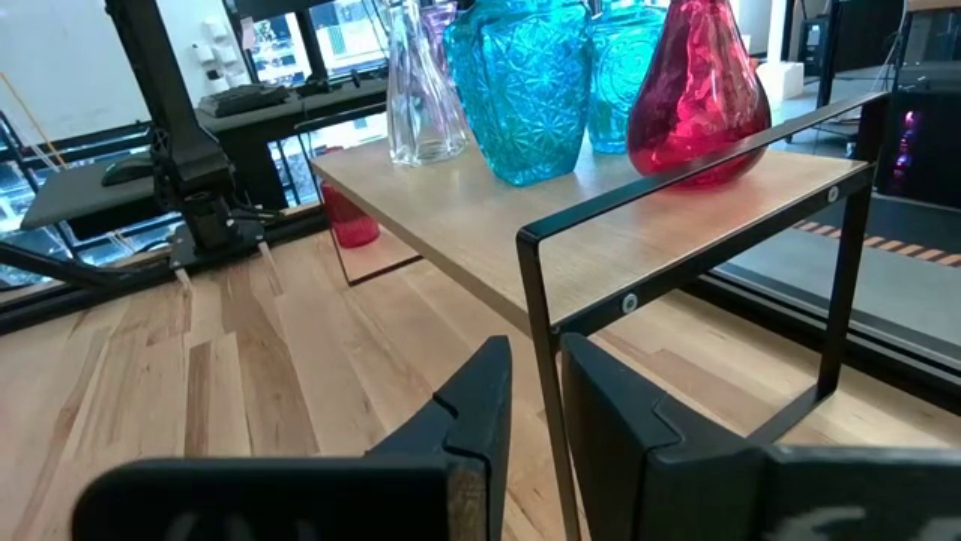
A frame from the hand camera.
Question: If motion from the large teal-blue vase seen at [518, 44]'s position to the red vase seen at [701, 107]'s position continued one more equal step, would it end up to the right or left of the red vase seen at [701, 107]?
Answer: Right

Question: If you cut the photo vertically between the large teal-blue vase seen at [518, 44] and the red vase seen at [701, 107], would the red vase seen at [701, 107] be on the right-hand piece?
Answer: Yes

